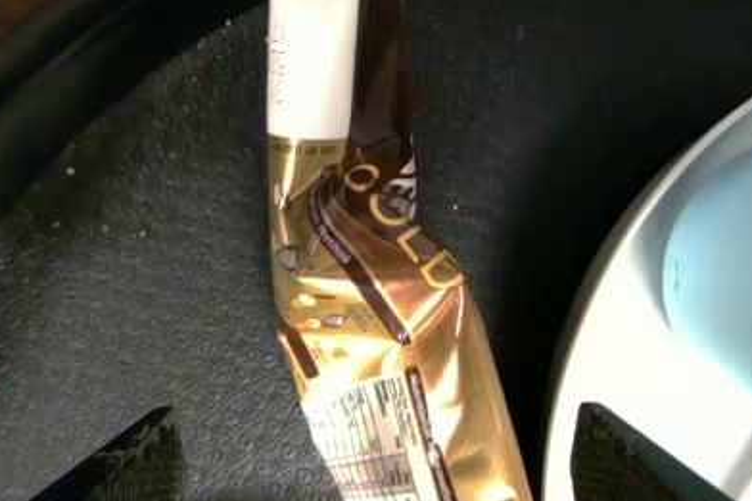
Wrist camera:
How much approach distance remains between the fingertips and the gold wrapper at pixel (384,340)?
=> 2.6 cm.
